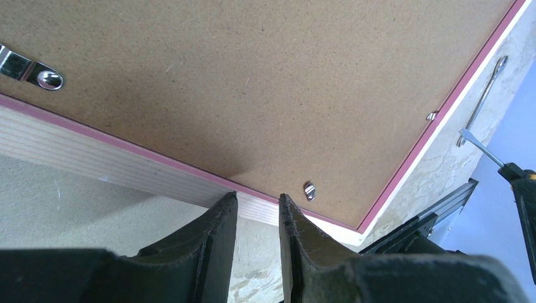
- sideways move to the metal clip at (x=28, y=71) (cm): left 6.9
